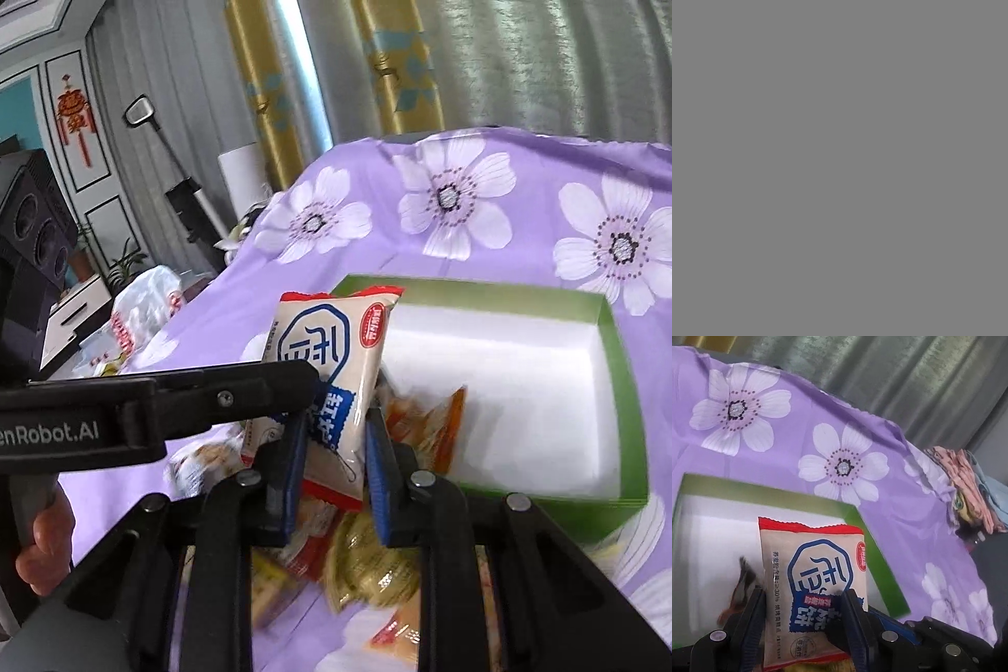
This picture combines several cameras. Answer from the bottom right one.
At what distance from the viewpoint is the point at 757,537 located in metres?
0.29

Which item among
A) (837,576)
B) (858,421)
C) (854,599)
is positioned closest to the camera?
(854,599)

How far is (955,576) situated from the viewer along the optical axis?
2.065 ft

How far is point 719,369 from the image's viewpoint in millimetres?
336

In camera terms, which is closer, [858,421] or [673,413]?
[673,413]

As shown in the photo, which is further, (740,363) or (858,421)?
(858,421)

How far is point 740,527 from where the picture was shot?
11.16 inches

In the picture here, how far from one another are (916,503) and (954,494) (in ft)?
0.68

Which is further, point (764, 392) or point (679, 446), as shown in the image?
point (764, 392)

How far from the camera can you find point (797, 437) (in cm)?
49.2

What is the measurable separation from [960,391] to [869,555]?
1241mm

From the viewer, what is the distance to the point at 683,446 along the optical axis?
1.143 ft

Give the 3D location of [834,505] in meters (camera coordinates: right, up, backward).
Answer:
(-0.009, -0.003, -0.352)

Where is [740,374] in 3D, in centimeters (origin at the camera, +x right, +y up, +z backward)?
(-20.0, 29.8, -38.7)

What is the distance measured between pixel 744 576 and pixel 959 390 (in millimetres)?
1386

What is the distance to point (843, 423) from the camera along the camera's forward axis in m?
0.53

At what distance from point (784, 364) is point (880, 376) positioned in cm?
43.2

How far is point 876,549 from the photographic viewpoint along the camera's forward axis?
313mm

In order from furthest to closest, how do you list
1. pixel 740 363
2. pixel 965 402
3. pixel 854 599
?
pixel 965 402 > pixel 740 363 > pixel 854 599

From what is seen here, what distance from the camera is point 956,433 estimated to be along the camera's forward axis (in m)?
1.20

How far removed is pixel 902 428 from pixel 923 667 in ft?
3.83

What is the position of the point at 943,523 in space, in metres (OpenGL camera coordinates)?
(0.379, -0.058, -0.737)

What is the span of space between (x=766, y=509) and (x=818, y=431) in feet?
0.94
